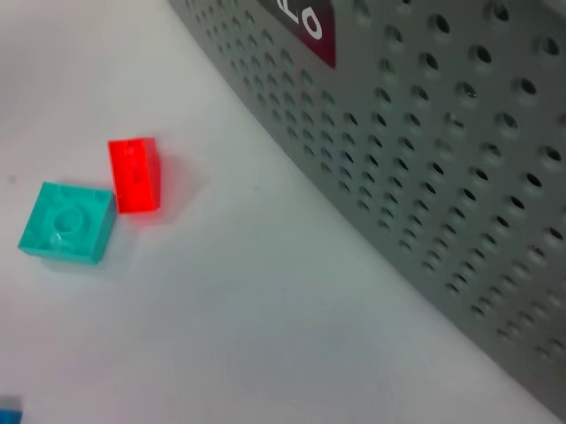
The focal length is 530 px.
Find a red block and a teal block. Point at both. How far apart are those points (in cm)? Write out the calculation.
Red block: at (135, 173), depth ~ 22.6 cm
Teal block: at (67, 223), depth ~ 22.5 cm
Offset in the image plane ~ 3.5 cm
Depth offset = 22.6 - 22.5 = 0.1 cm
Straight-line distance = sqrt(offset in the image plane**2 + depth offset**2) = sqrt(3.5**2 + 0.1**2) = 3.5 cm
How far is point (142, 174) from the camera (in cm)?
22.6
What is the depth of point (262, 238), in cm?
22.8
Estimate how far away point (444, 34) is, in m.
0.100
